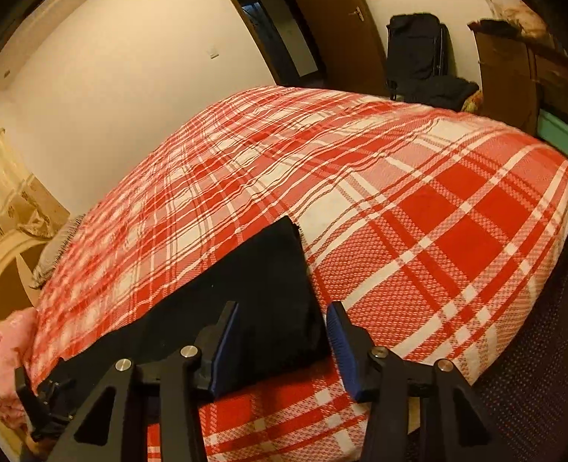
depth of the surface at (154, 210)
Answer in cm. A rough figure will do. 50
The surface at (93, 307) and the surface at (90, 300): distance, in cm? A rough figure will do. 5
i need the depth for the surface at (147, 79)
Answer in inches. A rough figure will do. 59
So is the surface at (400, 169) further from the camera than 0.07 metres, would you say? Yes
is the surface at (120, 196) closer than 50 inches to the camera Yes
